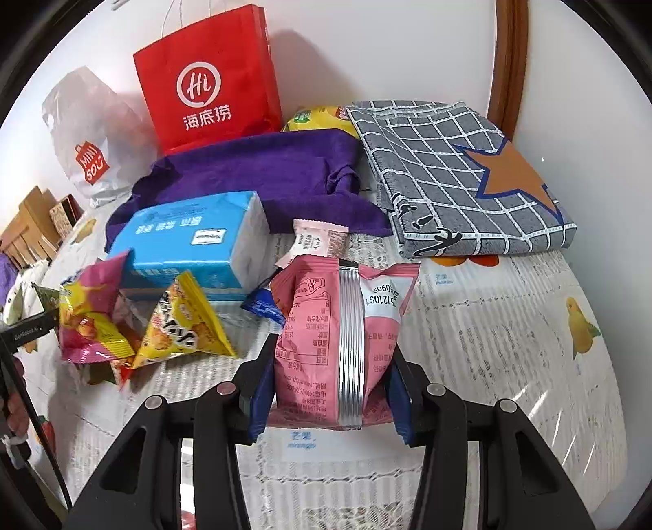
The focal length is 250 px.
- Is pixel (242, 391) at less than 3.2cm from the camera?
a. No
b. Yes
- a.
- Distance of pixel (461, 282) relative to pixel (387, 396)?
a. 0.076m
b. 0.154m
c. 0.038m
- b.
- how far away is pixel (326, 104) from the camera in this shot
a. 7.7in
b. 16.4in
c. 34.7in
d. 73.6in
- b.
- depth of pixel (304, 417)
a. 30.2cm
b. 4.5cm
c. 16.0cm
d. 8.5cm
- d.
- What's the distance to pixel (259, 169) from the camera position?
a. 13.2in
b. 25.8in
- a.
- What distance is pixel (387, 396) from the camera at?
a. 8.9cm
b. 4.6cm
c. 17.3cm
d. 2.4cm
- a.
